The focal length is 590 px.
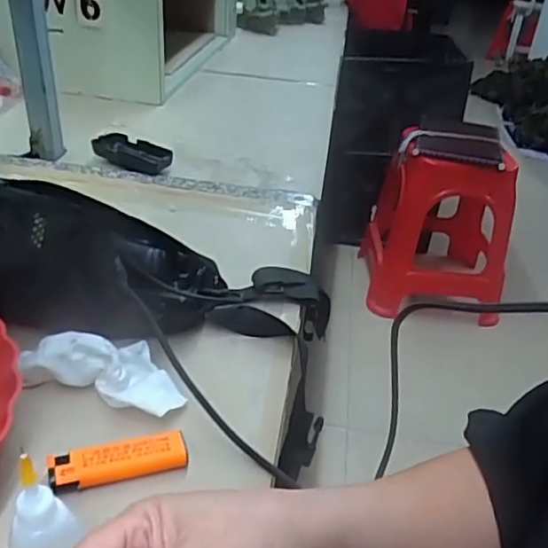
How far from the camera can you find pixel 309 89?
123.7 cm

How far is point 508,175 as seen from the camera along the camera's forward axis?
1611mm

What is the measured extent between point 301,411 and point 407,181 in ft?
3.990

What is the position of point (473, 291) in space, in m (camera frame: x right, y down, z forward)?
(0.591, 0.051, 1.742)

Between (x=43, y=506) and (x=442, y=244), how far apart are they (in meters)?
1.961

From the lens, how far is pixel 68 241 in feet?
1.360

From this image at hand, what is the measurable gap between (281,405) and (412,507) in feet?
0.438

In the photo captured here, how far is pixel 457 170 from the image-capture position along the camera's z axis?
62.41 inches

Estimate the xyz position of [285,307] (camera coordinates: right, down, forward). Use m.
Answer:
(0.011, 0.030, 0.521)

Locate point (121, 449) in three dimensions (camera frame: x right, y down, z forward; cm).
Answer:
(-9.3, 10.7, 35.8)

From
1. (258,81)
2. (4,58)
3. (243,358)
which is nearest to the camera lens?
(243,358)

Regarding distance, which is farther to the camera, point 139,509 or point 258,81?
point 258,81

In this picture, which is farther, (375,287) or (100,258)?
(375,287)

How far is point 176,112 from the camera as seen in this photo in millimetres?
1067

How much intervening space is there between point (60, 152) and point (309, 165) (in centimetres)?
57.7

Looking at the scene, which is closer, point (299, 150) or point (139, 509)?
point (139, 509)

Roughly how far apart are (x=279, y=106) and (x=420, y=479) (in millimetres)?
982

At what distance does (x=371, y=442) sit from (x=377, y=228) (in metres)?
0.854

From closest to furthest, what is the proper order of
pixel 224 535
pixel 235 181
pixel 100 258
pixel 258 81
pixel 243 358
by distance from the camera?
pixel 224 535
pixel 100 258
pixel 243 358
pixel 235 181
pixel 258 81

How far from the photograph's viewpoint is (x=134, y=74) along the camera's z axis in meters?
1.087

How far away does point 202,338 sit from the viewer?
46.8cm

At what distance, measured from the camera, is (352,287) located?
6.311 feet

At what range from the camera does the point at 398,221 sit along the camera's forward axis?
167.6 centimetres
